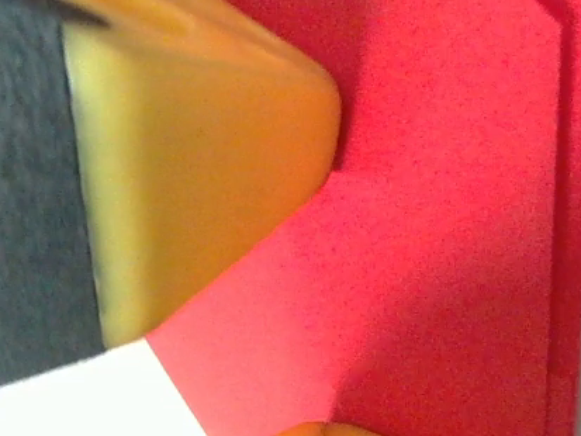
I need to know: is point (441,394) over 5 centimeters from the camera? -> yes
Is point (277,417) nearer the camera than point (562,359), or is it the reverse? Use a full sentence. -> In the comparison between point (277,417) and point (562,359), the closer to the camera is point (562,359).
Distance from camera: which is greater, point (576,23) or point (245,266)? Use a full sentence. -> Measured from the camera, the farther of point (576,23) and point (245,266) is point (245,266).
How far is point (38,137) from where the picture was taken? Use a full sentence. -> From the viewpoint of this photo, point (38,137) is 5 centimeters away.
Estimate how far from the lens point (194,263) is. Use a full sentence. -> Point (194,263) sits 6 centimeters from the camera.
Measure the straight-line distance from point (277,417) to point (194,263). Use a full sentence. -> The distance from point (277,417) to point (194,263) is 5 centimeters.
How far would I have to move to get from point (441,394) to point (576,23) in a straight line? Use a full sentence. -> The vector from point (441,394) to point (576,23) has a length of 5 centimeters.
